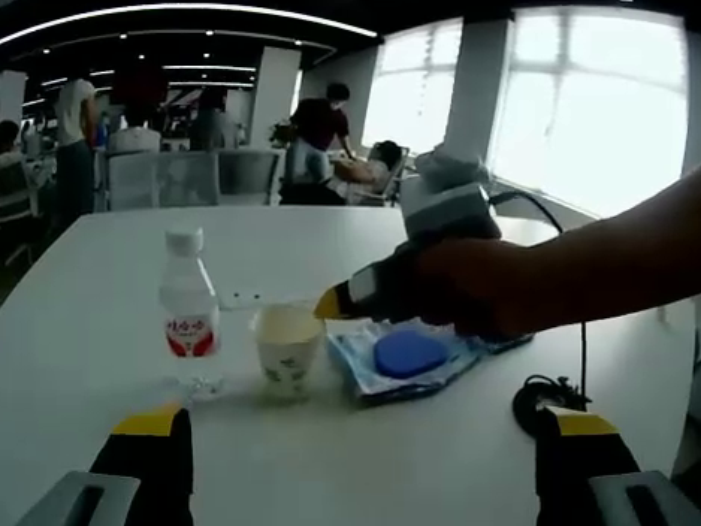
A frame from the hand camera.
### Figure out the depth difference between pixel (266, 48) and the closer tabletop at pixel (365, 499)
(A) 198.1 centimeters
(B) 420.4 centimeters
(C) 93.3 centimeters
(B)

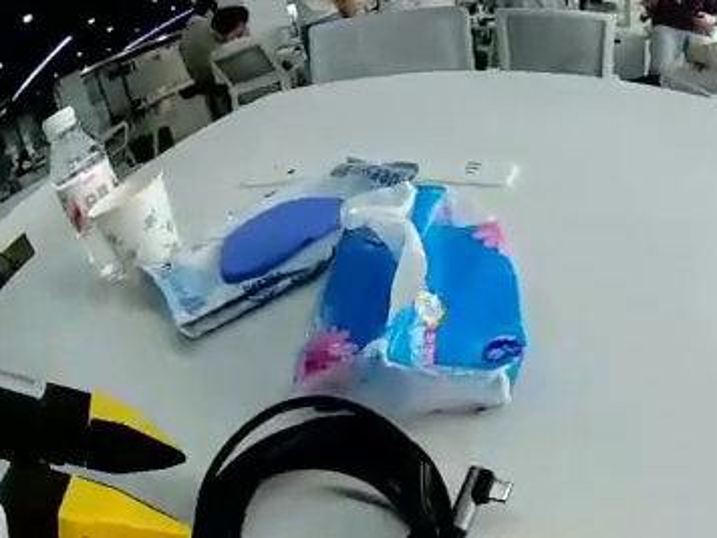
### Figure out the depth difference between pixel (313, 285) and the closer pixel (623, 416)
(A) 19.9 centimeters
(B) 12.9 centimeters
(C) 5.5 centimeters
(D) 8.4 centimeters
(B)

